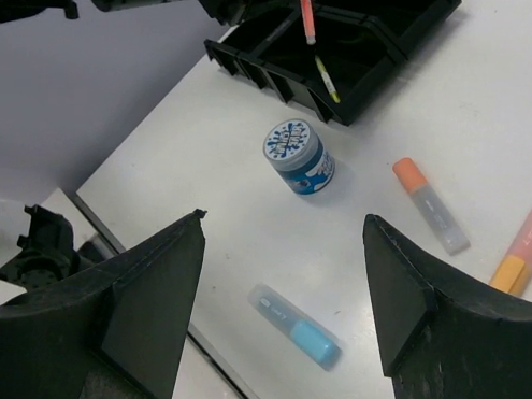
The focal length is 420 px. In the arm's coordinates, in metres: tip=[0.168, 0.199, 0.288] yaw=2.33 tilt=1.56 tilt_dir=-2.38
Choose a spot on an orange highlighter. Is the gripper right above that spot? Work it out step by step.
Orange highlighter: pixel (519, 264)
Spot straight below the gripper: (442, 387)
Gap right in the image ≈ 0.085 m
Gap up in the image ≈ 0.085 m
Image right, in the arm's axes = (cos(yaw), sin(yaw)) = (cos(2.33), sin(2.33)) = (-0.688, 0.725)
Image up, in the arm's axes = (-sin(yaw), cos(yaw)) = (-0.725, -0.688)
Move = gap right × image right + gap up × image up = 0.085 × (-0.688, 0.725) + 0.085 × (-0.725, -0.688) = (-0.120, 0.003) m
Target = tip + move = (0.168, 0.199) + (-0.120, 0.003) = (0.048, 0.202) m
Distance to move = √((-0.120)² + 0.003²) = 0.120 m
Lined up (within 0.02 m)? 0.120 ≥ 0.02, so no
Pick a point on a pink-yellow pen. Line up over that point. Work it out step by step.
Pink-yellow pen: pixel (306, 11)
Spot straight below the gripper: (442, 387)
Gap right in the image ≈ -0.035 m
Gap up in the image ≈ 0.320 m
Image right, in the arm's axes = (cos(yaw), sin(yaw)) = (cos(2.33), sin(2.33)) = (-0.688, 0.725)
Image up, in the arm's axes = (-sin(yaw), cos(yaw)) = (-0.725, -0.688)
Move = gap right × image right + gap up × image up = -0.035 × (-0.688, 0.725) + 0.320 × (-0.725, -0.688) = (-0.208, -0.246) m
Target = tip + move = (0.168, 0.199) + (-0.208, -0.246) = (-0.040, -0.047) m
Distance to move = √((-0.208)² + (-0.246)²) = 0.322 m
Lined up to begin with (within 0.02 m)? 0.322 ≥ 0.02, so no
